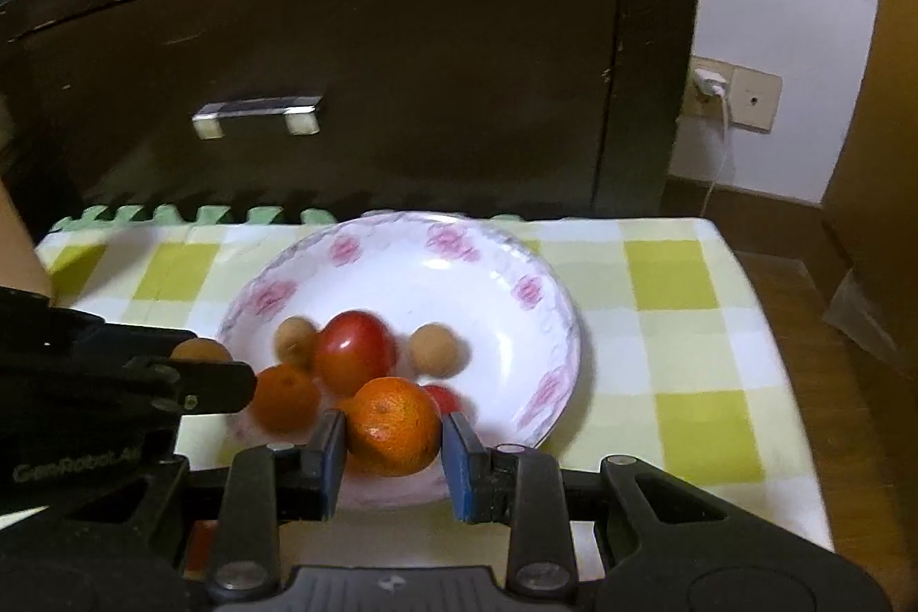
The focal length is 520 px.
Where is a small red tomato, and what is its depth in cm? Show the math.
Pixel: (358, 349)
Edges: (315, 372), (389, 330)
Span in the image = √((389 − 315)² + (372 − 330)²) = 85 px
Real span ≈ 4.1 cm
Depth = focal length × real span ÷ span in the image = 520 × 4.1 ÷ 85 = 25.1 cm
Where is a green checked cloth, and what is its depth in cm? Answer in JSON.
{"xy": [683, 384], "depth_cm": 24.3}
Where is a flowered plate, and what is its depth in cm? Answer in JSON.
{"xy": [415, 269], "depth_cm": 30.9}
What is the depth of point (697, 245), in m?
0.300
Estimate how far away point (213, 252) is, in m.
0.361
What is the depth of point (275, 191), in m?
0.379
